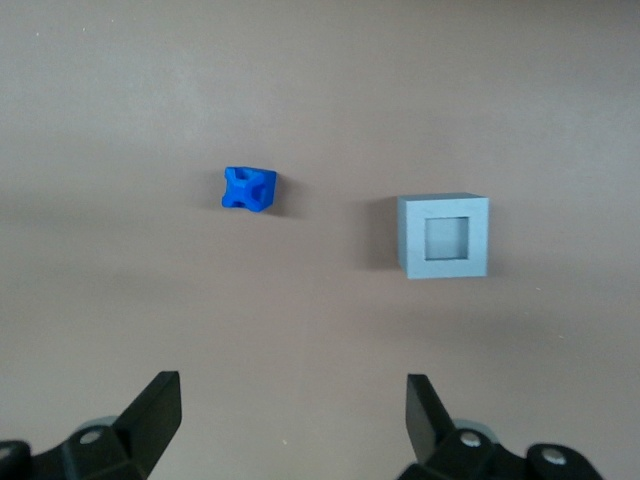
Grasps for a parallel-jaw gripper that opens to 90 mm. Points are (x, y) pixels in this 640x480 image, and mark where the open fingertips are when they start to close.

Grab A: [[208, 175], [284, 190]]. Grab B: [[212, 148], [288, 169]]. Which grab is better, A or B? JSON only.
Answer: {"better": "A", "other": "misses"}

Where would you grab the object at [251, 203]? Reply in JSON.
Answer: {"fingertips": [[232, 153], [265, 220]]}

